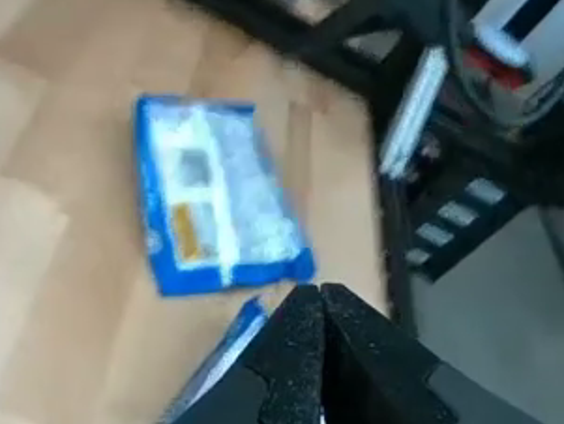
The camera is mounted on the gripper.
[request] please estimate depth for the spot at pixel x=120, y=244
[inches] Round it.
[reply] 14 in
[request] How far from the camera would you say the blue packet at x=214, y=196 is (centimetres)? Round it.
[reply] 39 cm
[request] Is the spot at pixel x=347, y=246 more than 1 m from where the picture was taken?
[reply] no
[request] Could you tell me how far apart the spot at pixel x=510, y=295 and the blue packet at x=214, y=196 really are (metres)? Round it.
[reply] 2.12 m
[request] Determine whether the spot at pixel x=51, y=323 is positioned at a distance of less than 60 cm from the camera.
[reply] yes
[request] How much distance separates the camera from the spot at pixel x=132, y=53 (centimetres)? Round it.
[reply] 49 cm
